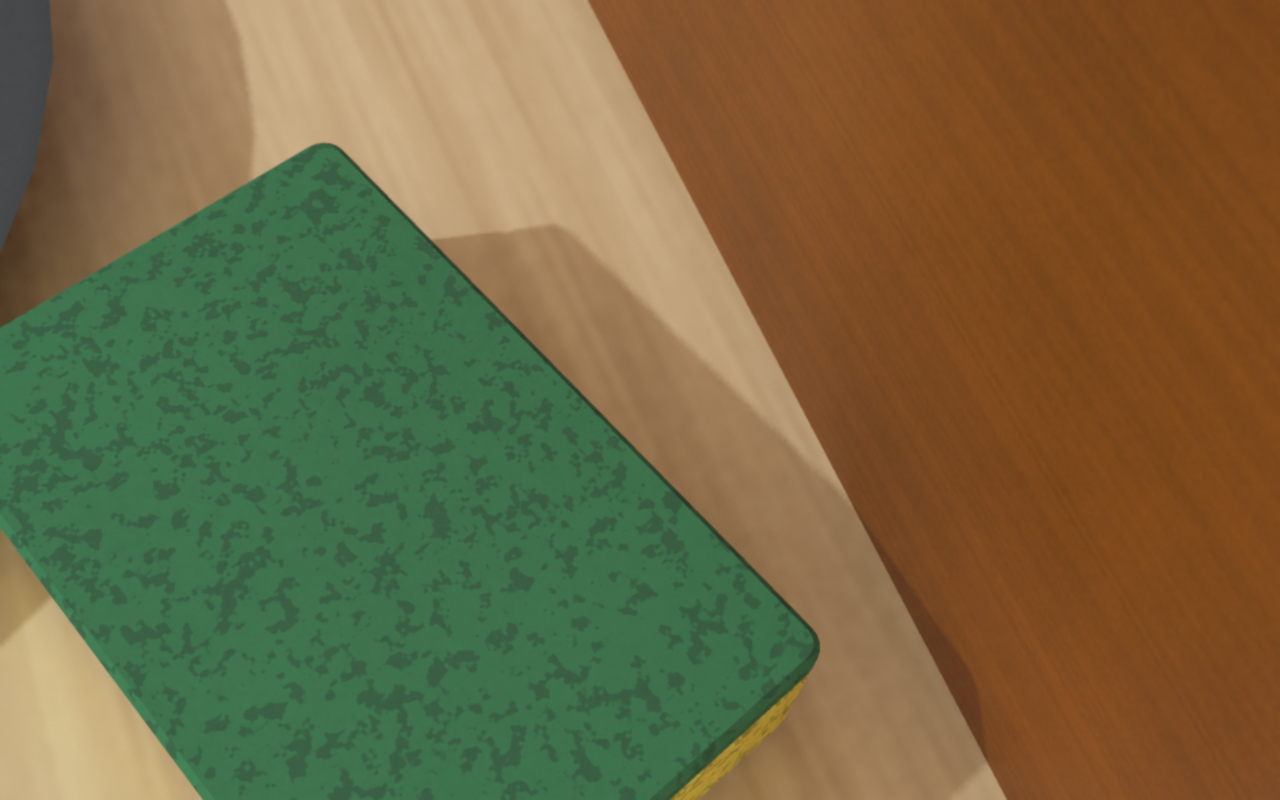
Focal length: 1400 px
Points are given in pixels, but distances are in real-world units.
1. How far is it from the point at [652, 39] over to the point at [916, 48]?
Around 9 centimeters.
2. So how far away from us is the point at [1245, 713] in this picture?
Depth: 13 centimeters.
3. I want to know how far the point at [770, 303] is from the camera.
Approximately 22 centimeters.
